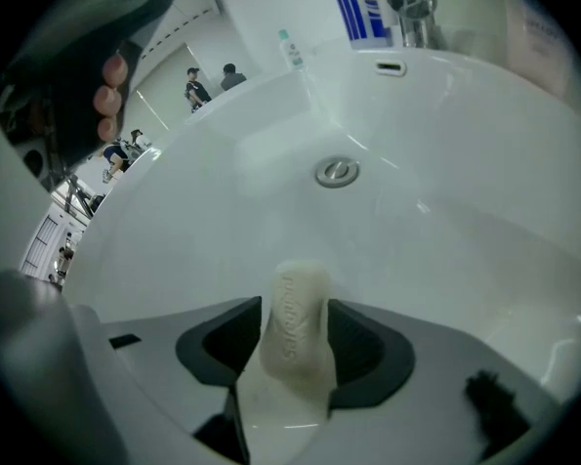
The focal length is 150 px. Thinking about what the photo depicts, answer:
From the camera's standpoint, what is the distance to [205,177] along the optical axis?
292 mm

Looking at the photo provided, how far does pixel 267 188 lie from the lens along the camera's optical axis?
0.238 metres

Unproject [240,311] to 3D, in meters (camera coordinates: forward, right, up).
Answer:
(0.076, -0.028, -0.044)

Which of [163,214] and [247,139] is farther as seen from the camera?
[247,139]

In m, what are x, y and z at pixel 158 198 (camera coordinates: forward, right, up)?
(0.191, -0.215, 0.053)

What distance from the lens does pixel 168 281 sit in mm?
159

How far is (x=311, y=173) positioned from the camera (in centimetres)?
21.9

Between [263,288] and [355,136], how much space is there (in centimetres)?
26.8

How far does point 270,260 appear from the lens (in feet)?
0.555

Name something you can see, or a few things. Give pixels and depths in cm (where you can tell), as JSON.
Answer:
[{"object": "drain", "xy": [337, 172], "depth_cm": 20.2}, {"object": "white sink basin", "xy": [439, 172]}]

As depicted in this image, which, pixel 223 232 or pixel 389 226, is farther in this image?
pixel 223 232

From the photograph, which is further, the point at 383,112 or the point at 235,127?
the point at 235,127

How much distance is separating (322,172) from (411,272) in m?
0.176

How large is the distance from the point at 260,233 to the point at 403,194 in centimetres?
18.8

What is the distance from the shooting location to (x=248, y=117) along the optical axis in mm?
321

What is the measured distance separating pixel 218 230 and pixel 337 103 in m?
0.313

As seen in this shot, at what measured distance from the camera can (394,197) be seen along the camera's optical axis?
0.150 metres

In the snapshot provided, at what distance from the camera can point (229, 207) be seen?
24.2cm
